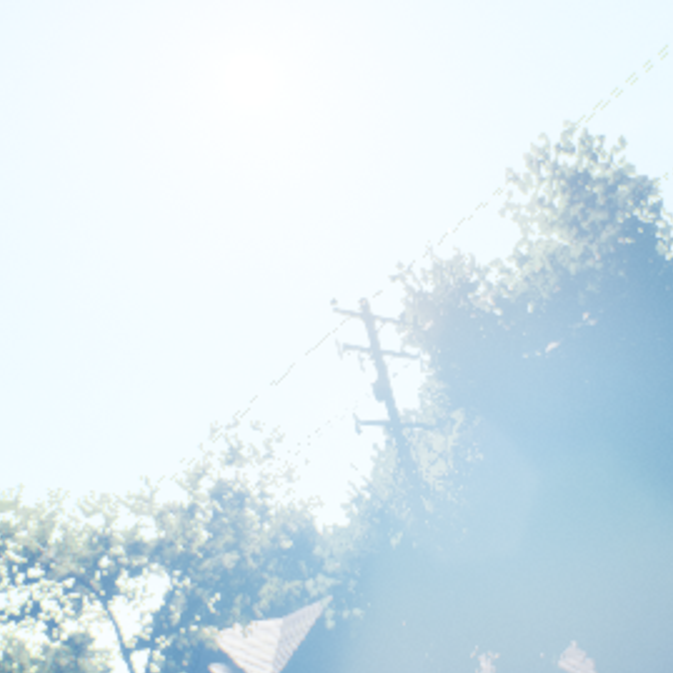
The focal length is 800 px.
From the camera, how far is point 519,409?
14.6 m

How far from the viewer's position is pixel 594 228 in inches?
607

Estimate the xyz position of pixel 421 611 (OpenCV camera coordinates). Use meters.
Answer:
(1.98, 6.30, 17.48)

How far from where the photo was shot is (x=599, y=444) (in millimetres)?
14445

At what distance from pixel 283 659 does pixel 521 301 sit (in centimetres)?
3275

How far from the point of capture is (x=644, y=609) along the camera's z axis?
50.8 ft

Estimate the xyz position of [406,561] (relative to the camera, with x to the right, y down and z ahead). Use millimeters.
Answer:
(1659, 5207, 17705)

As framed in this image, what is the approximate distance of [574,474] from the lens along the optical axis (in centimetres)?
1439

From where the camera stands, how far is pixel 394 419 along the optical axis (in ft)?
53.7

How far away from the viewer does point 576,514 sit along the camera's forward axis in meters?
13.8

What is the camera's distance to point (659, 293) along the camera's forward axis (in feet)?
52.0

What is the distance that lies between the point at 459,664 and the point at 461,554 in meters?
2.95

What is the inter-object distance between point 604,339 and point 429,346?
5.47 meters

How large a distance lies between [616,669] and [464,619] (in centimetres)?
458

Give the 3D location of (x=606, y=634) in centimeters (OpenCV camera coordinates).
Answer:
(532, 588, 1471)

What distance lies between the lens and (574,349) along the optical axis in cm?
1434

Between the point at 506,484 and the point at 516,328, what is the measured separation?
3.86 meters
